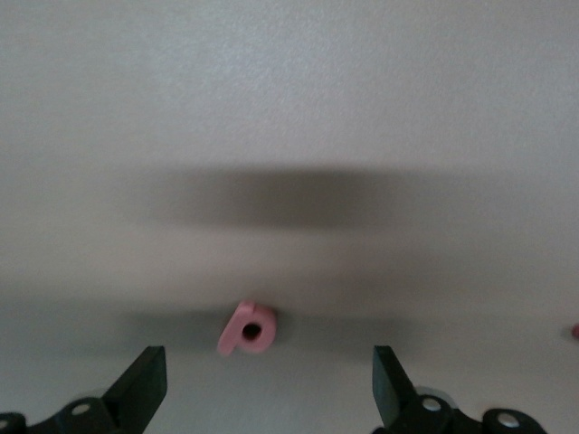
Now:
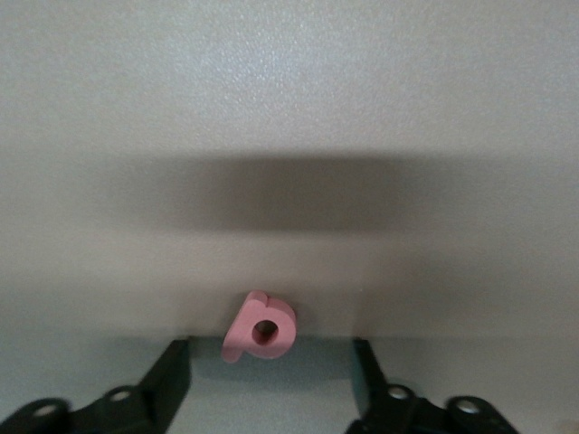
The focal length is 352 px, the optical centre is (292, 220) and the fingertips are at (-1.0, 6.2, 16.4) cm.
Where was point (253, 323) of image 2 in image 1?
[243, 325]
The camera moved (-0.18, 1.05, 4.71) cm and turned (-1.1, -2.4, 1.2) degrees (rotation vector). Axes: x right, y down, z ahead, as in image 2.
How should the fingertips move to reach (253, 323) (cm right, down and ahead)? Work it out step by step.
Match in image 1: (243, 325)
Lens distortion: small
With the camera's turn undone = (243, 325) rotated by (1.1, 2.4, -1.2) degrees = (260, 318)
Shift in x = 260 − 253 = 7 px, too small to triangulate
Depth ≈ 13.6 cm
Right of the camera = (x − centre x) × depth ÷ focal length = (253 − 292) × 13.6 ÷ 352 = -1.5 cm
Down from the camera = (y − centre y) × depth ÷ focal length = (323 − 220) × 13.6 ÷ 352 = 4.0 cm
Offset = (right, down, depth) − fingertips = (-1.5, 4.0, 13.6) − (-1.0, 6.2, 16.4) = (-0.5, -2.2, -2.8) cm
Would closing now pinch that exact spot? no
